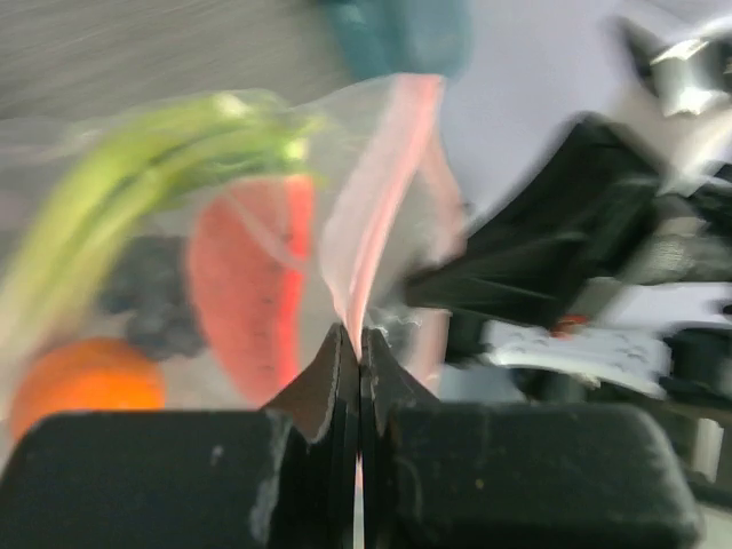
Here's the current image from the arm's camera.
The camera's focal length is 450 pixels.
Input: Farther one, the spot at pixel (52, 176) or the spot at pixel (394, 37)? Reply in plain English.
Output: The spot at pixel (394, 37) is farther.
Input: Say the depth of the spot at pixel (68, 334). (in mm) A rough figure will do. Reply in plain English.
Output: That's 217 mm.
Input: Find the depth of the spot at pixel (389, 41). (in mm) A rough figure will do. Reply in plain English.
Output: It's roughly 649 mm from the lens.
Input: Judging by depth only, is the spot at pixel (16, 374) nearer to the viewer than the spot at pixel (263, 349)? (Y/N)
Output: N
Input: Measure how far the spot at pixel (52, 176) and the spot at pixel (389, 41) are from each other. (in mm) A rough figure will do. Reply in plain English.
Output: Roughly 547 mm.
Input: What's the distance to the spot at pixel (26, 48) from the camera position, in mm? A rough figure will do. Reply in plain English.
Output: Its depth is about 315 mm.
